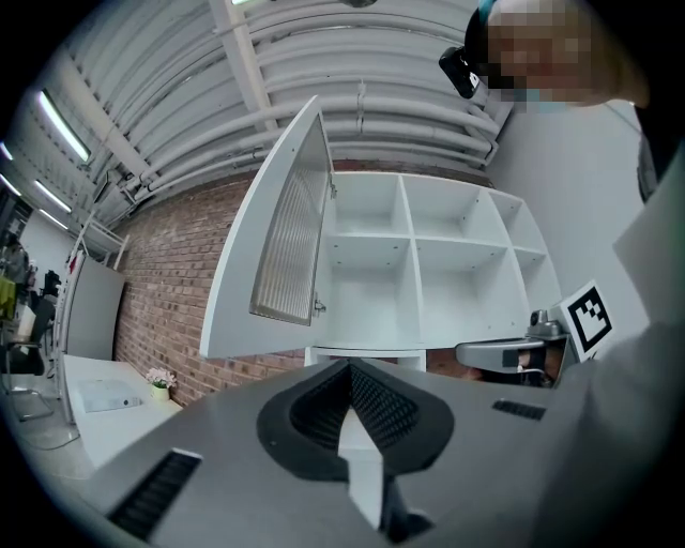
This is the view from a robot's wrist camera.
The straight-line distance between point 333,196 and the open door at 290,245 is 0.422 m.
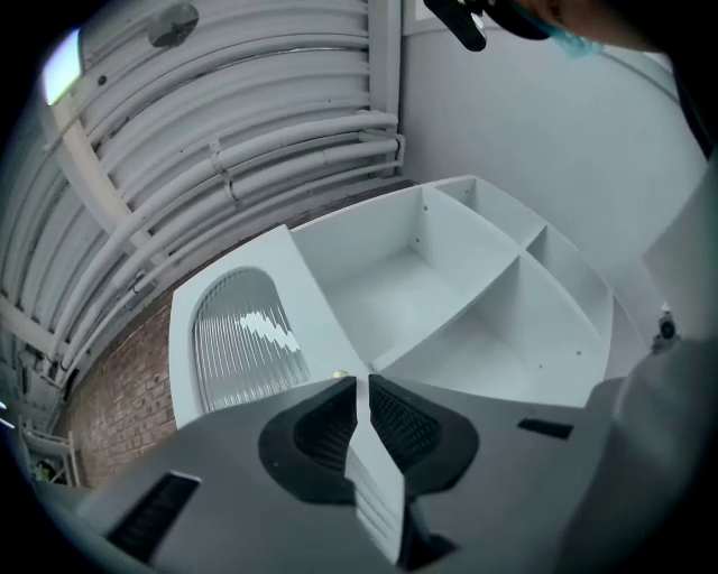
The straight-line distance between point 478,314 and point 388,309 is 0.284 m.
